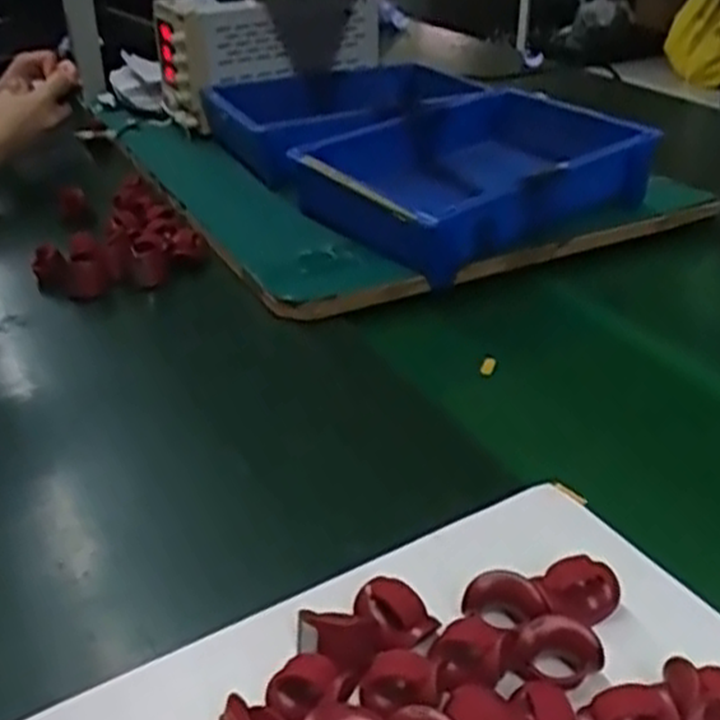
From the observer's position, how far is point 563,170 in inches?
30.82

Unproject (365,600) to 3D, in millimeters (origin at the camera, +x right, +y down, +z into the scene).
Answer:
(2, 119, 433)

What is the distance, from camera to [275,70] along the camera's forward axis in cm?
104.3

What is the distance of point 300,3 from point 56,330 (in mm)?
547

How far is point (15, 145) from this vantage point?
3.150 ft

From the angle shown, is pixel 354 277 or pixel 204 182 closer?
pixel 354 277

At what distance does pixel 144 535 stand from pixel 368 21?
2.260 feet

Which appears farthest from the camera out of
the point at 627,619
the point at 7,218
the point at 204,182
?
the point at 204,182

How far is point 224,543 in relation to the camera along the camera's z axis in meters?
0.887

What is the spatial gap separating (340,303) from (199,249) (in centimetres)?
16.4

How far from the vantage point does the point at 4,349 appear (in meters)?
0.722

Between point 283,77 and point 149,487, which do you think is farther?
point 283,77

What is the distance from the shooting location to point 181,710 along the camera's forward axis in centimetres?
43.9

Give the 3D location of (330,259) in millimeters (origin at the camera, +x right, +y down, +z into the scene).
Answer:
(-26, -87, 764)

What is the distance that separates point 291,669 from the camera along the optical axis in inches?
15.39

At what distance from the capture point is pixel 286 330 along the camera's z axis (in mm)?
745

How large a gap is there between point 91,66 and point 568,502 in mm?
908

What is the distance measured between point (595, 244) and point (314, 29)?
467 millimetres

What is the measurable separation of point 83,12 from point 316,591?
914 mm

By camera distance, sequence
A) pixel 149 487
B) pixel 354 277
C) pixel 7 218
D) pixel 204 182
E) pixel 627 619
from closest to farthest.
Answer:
pixel 627 619, pixel 354 277, pixel 149 487, pixel 7 218, pixel 204 182

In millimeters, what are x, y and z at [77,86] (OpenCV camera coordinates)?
(-356, -344, 1094)

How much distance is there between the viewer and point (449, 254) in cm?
72.7

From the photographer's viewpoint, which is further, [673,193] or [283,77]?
[283,77]
